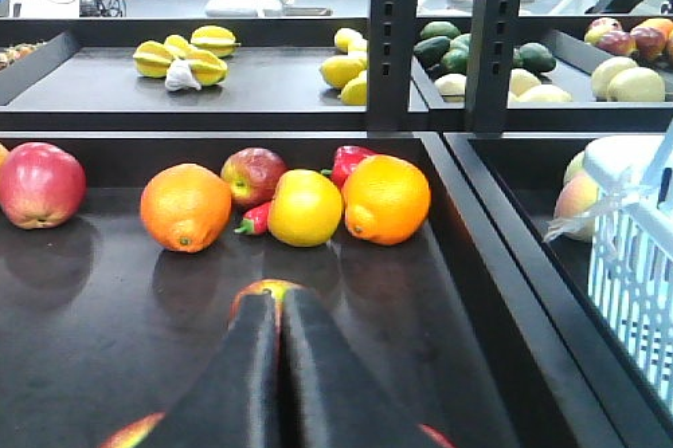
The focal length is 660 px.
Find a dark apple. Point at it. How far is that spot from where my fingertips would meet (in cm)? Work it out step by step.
Where the fingertips would meet: pixel (278, 336), depth ≈ 12.0 cm
Dark apple: pixel (42, 179), depth ≈ 71.7 cm
Ahead = object depth − fingertip depth = 71.7 − 12.0 = 59.7 cm
Right of the fingertips ≈ -25.3 cm
Down from the fingertips ≈ -2.2 cm
Straight-line distance = √(ahead² + right² + down²) = √(59.7² + (-25.3)² + (-2.2)²) = 64.9 cm
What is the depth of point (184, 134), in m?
0.851
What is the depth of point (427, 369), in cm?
52.4
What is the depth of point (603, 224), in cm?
53.8
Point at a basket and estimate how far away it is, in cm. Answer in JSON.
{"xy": [657, 258], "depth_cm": 45.9}
